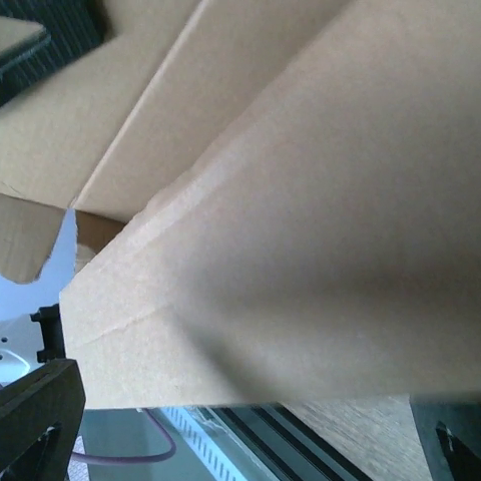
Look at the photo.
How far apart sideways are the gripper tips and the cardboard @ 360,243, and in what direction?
Should be 0.021 m to the right.
